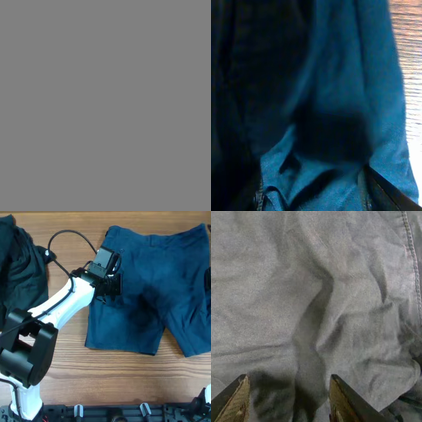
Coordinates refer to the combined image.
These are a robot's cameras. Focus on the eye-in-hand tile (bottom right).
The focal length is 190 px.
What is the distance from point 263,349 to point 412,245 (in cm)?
16.1

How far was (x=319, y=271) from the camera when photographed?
0.14 metres

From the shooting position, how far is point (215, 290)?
4.72 inches

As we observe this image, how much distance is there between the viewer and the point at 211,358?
0.12 meters

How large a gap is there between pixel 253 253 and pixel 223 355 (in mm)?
73

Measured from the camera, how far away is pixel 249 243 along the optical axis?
129 mm

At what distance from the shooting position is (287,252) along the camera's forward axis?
13.7 cm

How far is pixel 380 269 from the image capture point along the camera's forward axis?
0.17 metres

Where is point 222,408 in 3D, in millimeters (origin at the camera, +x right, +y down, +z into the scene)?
(-31, 30, 58)

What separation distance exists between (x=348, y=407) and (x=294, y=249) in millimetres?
110

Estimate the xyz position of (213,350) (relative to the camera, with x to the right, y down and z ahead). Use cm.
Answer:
(-6.8, 2.2, 11.7)

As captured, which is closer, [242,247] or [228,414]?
[228,414]

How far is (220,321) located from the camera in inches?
4.72

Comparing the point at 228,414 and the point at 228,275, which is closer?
the point at 228,414

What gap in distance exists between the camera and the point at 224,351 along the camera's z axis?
0.391 ft

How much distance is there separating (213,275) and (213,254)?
1.5 cm
